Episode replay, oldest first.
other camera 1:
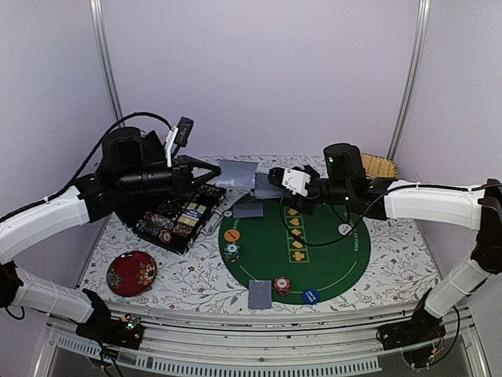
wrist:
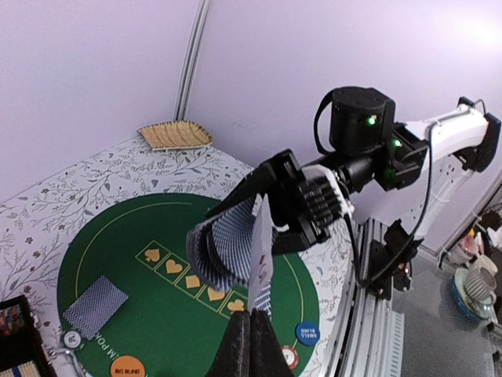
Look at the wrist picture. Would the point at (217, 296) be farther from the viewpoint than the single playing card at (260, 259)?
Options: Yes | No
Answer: Yes
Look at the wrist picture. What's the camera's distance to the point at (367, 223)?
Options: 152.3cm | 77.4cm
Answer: 77.4cm
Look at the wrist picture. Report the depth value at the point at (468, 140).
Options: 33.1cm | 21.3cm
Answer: 33.1cm
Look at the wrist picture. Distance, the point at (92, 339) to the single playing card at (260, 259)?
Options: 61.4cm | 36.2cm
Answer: 36.2cm
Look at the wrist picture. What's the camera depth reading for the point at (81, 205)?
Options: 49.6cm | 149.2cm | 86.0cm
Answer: 49.6cm
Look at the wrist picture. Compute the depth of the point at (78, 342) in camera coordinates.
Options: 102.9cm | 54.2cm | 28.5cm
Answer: 28.5cm
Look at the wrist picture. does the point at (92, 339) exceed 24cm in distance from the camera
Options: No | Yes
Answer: Yes
